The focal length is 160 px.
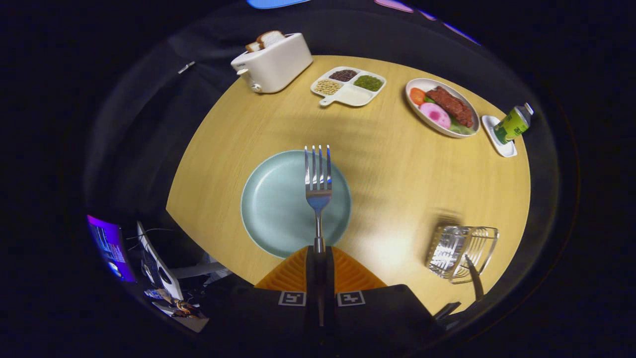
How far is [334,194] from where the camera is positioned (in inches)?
10.85

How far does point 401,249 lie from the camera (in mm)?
236

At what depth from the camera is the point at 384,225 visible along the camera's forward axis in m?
0.254

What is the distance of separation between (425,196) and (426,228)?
0.217 ft

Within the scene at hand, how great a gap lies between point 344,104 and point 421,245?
37.1 cm

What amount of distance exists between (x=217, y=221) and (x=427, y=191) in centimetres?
45.0

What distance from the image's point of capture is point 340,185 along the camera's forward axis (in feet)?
0.894

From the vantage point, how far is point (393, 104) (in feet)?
1.002

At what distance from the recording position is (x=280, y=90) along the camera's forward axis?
15.22 inches

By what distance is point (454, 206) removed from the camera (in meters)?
0.229

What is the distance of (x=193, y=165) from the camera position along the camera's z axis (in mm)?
390

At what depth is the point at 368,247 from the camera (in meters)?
0.250

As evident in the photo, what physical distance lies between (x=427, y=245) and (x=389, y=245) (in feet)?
0.245

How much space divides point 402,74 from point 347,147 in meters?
0.351

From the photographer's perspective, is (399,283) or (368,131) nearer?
(399,283)

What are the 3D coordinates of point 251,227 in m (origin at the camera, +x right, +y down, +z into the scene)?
(-0.135, 0.092, 0.280)

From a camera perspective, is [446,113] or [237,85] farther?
[237,85]

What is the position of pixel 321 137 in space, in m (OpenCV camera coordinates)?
(-0.002, -0.110, 0.317)

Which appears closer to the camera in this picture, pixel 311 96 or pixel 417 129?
pixel 417 129

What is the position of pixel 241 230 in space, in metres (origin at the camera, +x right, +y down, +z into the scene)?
(-0.170, 0.109, 0.302)

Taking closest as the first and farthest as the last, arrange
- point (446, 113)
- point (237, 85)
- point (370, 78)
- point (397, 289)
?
point (397, 289)
point (446, 113)
point (370, 78)
point (237, 85)

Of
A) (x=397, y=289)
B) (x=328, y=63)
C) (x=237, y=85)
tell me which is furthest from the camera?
(x=237, y=85)

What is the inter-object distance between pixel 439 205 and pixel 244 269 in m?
0.420
